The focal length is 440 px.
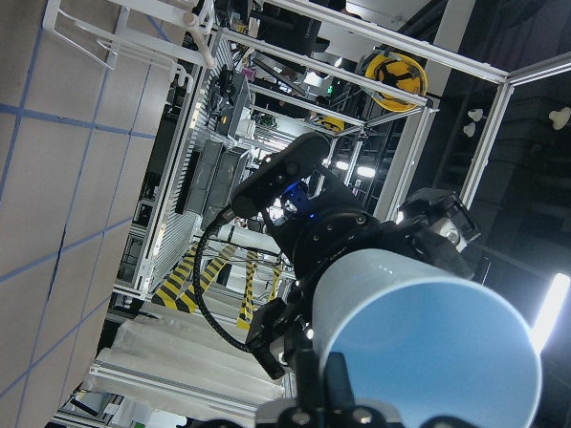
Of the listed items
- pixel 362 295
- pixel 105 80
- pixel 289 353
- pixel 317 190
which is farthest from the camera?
pixel 105 80

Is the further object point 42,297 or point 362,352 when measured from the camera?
point 42,297

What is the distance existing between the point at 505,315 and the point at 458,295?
0.079 ft

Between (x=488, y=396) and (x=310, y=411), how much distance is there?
11.2 centimetres

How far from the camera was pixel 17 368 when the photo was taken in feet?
2.578

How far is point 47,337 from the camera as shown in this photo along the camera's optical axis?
2.912 ft

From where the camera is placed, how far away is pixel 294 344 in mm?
233

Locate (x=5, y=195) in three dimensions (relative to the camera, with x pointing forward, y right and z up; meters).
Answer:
(0.576, -0.365, 0.024)

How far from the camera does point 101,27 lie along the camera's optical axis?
70.1 centimetres

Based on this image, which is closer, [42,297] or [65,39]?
[65,39]

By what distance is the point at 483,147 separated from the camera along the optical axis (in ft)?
4.178

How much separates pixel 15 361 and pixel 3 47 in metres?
0.551

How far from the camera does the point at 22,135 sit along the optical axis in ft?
1.874

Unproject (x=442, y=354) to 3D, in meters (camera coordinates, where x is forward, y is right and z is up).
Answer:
(0.217, 0.077, -0.069)

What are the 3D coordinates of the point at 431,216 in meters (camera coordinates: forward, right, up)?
(0.257, 0.084, -0.001)

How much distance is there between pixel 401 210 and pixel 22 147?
513 millimetres

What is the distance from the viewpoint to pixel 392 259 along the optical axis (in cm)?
19.1

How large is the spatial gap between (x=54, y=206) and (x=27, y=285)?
0.135 meters

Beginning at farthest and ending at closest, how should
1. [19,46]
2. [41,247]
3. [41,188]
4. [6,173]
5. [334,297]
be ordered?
[41,247] > [41,188] > [6,173] > [19,46] > [334,297]

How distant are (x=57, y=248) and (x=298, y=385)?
2.595 ft

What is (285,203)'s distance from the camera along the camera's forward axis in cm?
33.5

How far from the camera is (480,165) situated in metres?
1.282

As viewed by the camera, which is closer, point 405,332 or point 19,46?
point 405,332
